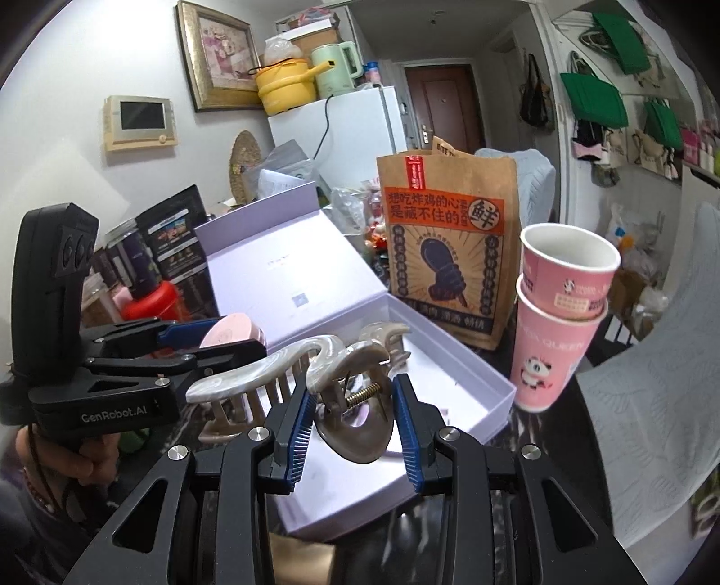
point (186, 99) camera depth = 54.9 centimeters.
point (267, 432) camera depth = 7.7 centimeters.
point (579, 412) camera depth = 21.1 centimeters.
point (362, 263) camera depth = 40.2 centimeters.
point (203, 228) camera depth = 39.6 centimeters.
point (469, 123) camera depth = 287.1 centimeters.
